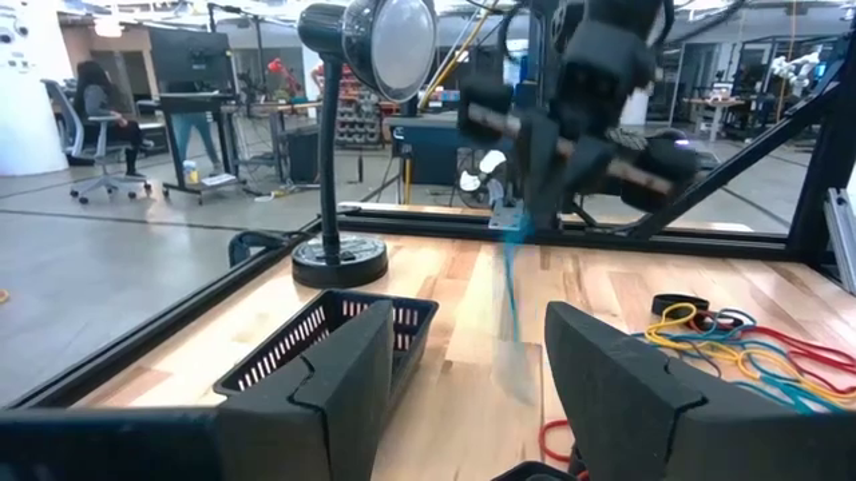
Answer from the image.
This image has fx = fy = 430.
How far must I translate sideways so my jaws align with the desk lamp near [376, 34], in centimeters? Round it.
left 7 cm
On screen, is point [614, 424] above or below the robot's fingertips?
below
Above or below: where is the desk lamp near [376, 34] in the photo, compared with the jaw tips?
above
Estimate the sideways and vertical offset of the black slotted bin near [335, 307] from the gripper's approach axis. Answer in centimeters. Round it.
left 10 cm and down 14 cm
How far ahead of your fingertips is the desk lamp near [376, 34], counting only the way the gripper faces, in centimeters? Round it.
roughly 37 cm
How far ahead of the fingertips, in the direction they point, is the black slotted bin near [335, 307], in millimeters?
roughly 262 mm
